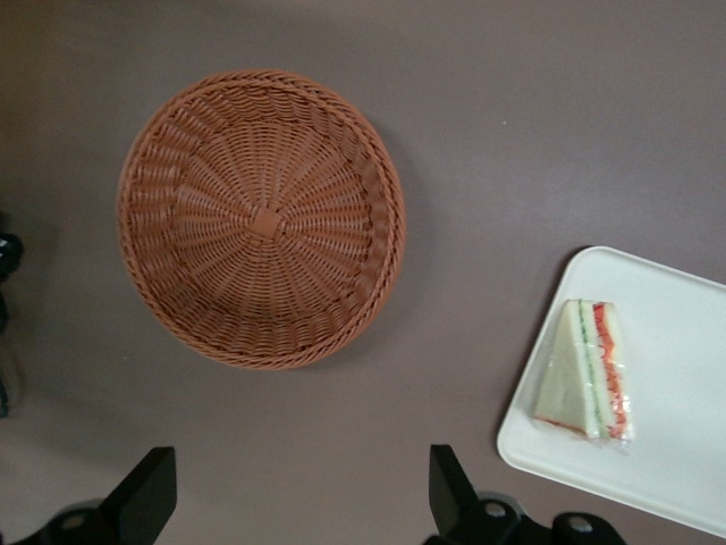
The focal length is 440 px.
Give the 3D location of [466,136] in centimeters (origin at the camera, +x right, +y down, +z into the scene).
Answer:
(10.5, -14.8, 46.0)

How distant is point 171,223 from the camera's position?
481 millimetres

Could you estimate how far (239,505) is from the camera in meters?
0.543

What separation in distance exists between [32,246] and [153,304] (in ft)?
0.617

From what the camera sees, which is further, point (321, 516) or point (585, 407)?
point (321, 516)

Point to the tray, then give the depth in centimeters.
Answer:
(681, 329), 47.2 centimeters

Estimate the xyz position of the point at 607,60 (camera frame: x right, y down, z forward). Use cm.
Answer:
(24.2, -21.8, 43.9)

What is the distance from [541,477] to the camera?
51.0cm

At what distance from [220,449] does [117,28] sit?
0.487m

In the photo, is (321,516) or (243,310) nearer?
(243,310)

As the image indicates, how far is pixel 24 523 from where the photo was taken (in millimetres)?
569

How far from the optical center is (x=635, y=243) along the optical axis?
46.4 centimetres

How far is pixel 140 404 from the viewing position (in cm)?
53.3

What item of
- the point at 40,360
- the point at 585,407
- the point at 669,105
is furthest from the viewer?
the point at 40,360

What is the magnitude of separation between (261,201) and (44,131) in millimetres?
266

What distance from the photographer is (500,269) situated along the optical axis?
0.479 m

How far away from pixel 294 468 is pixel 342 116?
0.404 metres

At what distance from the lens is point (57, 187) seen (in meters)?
0.499
